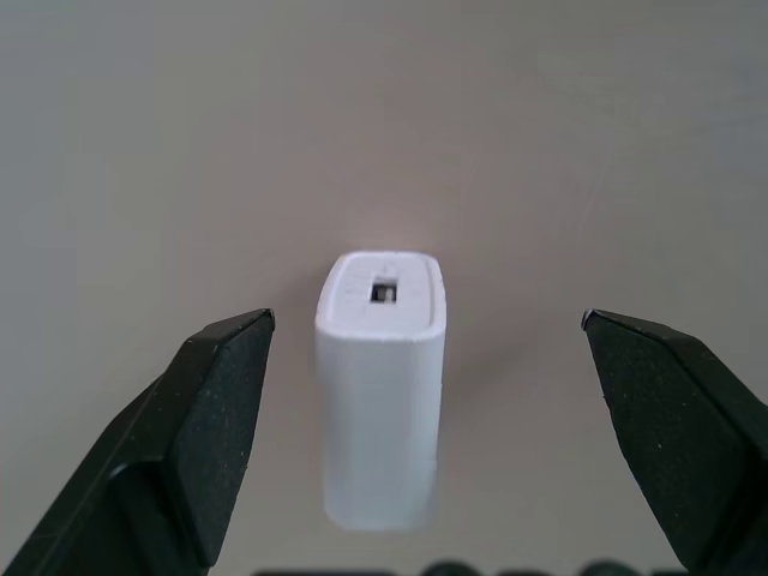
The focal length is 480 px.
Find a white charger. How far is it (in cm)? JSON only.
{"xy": [381, 397], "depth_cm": 8.9}
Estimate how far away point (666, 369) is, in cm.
7.5
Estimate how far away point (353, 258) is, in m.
0.117
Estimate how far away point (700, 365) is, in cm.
7.1
